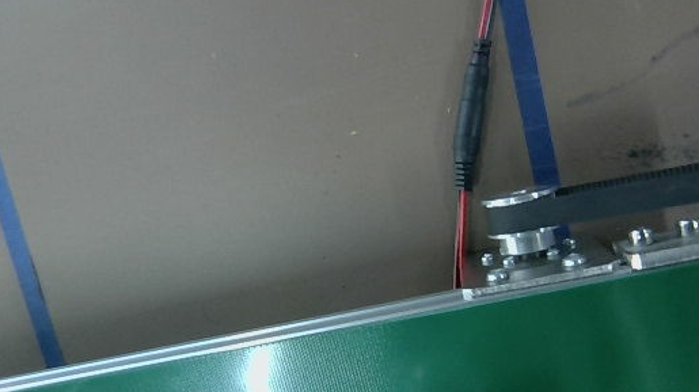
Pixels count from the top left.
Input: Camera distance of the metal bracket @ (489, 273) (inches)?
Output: 8 inches
